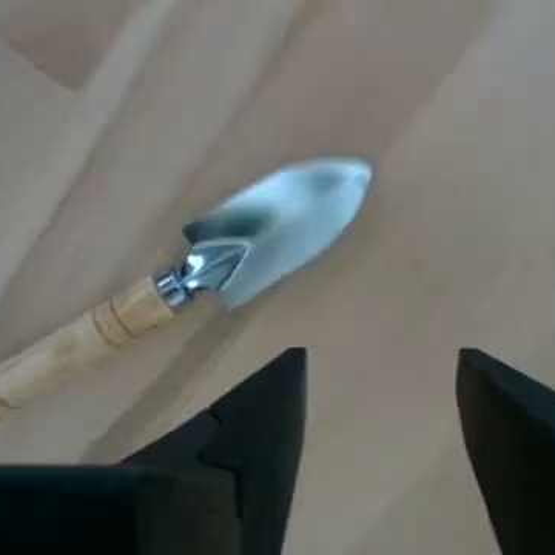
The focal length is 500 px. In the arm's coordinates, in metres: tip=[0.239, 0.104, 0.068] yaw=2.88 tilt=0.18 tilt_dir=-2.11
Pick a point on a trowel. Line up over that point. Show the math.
Trowel: at (168, 285)
Going straight down, the gripper lands at: (352, 296)
Error right in the picture ≈ -0.068 m
Error up in the picture ≈ 0.006 m
Picture right, in the arm's axes = (cos(yaw), sin(yaw)) = (cos(2.88), sin(2.88)) = (-0.966, 0.259)
Picture up, in the arm's axes = (-sin(yaw), cos(yaw)) = (-0.259, -0.966)
Move = error right × picture right + error up × picture up = -0.068 × (-0.966, 0.259) + 0.006 × (-0.259, -0.966) = (0.064, -0.023) m
Goal = tip + move = (0.239, 0.104) + (0.064, -0.023) = (0.303, 0.081) m
Length of the move = √(0.064² + (-0.023)²) = 0.068 m
Lined up before moving (within 0.02 m)? 0.068 ≥ 0.02, so no
